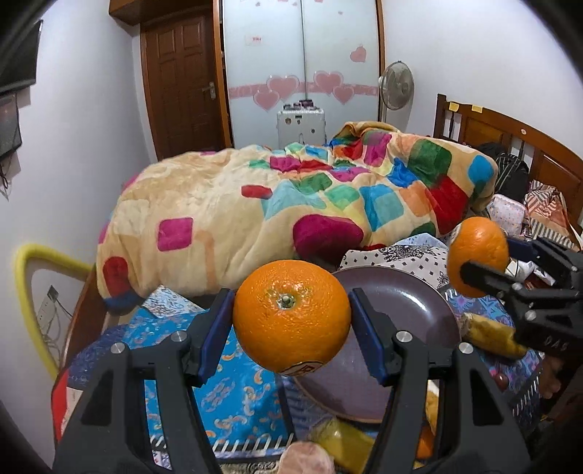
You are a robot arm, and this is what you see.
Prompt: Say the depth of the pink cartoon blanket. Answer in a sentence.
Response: This image doesn't seem to have a pink cartoon blanket in it.

Prompt: distance camera the dark purple plate
Tell me briefly.
Response: The camera is 24.1 centimeters from the dark purple plate.

Prompt: From the camera, how far is the surface at (110, 208)? Tell me briefly.
Response: It's roughly 133.9 centimeters from the lens.

